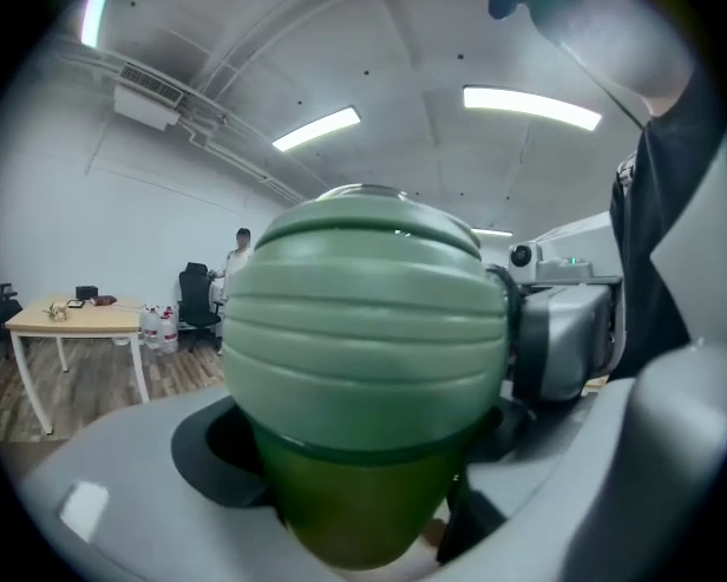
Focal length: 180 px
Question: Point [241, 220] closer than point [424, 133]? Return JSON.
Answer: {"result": false}

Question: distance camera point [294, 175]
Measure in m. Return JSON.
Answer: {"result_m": 3.31}

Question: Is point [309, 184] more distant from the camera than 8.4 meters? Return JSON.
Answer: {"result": false}

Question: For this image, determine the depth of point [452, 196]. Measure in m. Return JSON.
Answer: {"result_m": 3.73}

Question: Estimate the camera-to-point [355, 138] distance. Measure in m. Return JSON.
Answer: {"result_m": 2.47}

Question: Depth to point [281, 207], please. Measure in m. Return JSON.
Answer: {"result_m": 3.36}

